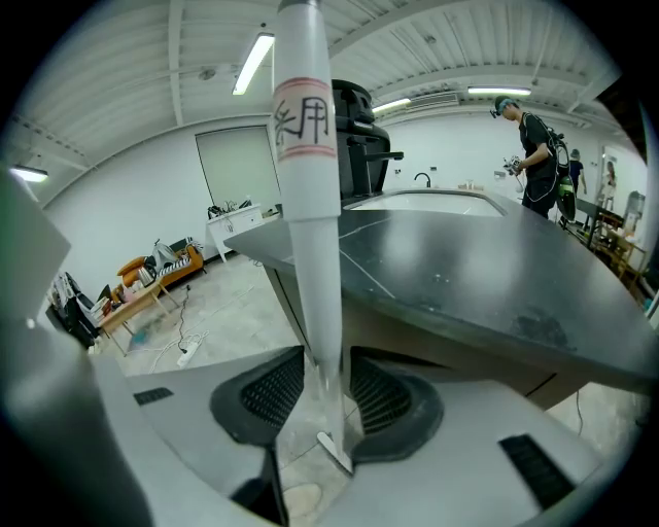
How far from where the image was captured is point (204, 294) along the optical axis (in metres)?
1.615

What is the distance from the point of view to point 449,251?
78 mm

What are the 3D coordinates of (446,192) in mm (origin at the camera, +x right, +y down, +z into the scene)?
(421, -274, 451)

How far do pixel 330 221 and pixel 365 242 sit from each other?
0.174 feet

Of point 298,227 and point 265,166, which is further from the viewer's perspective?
point 265,166

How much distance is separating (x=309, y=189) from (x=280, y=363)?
3.32 inches

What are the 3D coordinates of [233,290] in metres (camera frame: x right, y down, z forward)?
(-1.102, 0.252, 1.612)

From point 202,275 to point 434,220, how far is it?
3.003 meters

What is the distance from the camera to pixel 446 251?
79 mm

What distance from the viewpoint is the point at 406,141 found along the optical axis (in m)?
3.224

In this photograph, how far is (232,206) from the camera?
2.534 metres

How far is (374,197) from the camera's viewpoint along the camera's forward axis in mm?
390

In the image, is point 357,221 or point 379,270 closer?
point 379,270

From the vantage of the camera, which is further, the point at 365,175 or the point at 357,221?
the point at 365,175

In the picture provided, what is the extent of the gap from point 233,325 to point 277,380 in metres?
1.370

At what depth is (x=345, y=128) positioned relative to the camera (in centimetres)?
37.6

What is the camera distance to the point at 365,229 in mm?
135
